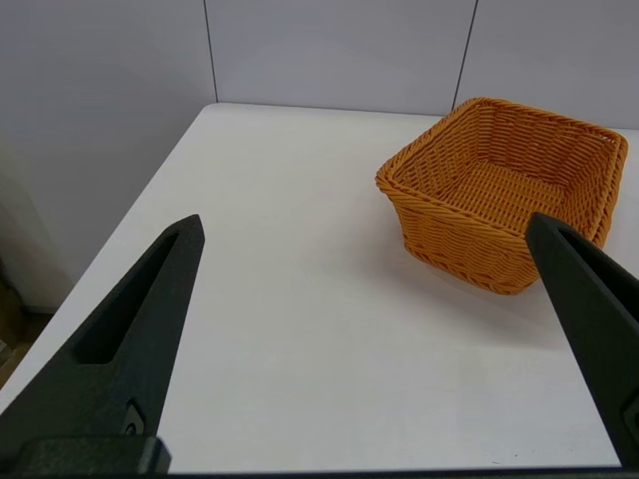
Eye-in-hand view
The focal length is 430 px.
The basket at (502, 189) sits 540 millimetres from the camera.
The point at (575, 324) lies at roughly 94 millimetres from the camera.
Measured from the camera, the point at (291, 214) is 486 millimetres away.
